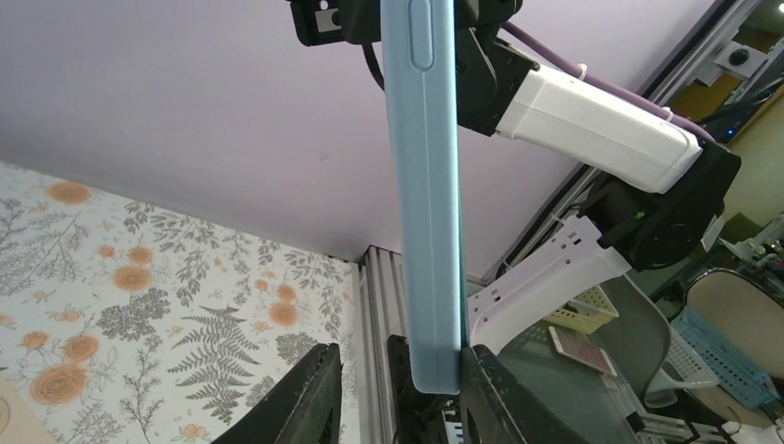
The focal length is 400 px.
| fingertips to the teal case at (417, 20) | 0.07 meters. |
